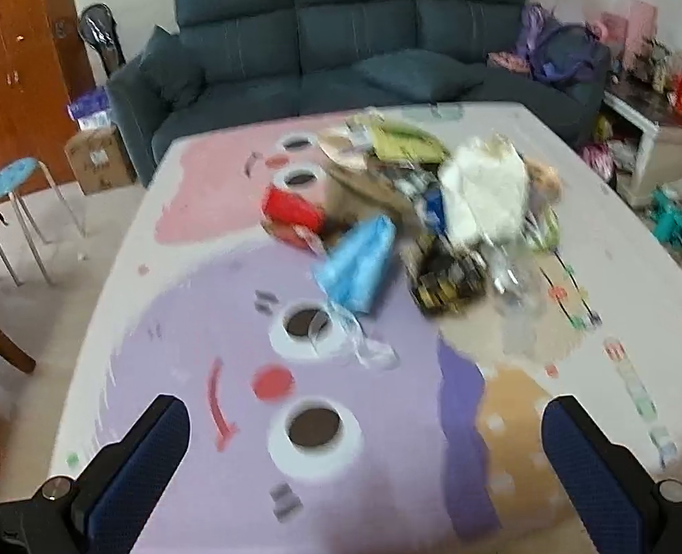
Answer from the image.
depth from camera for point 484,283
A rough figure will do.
34 cm
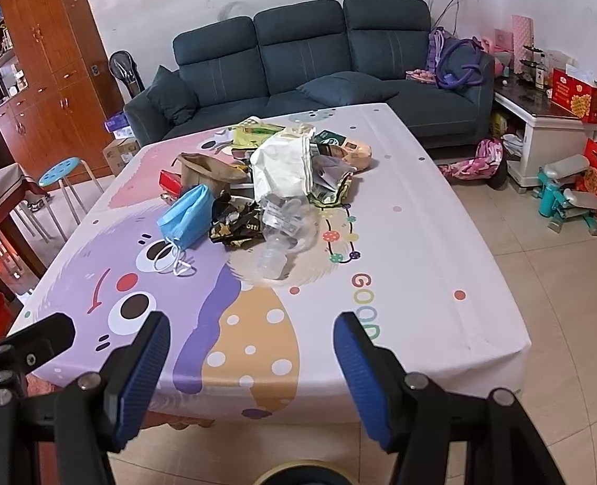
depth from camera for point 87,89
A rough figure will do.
180 cm
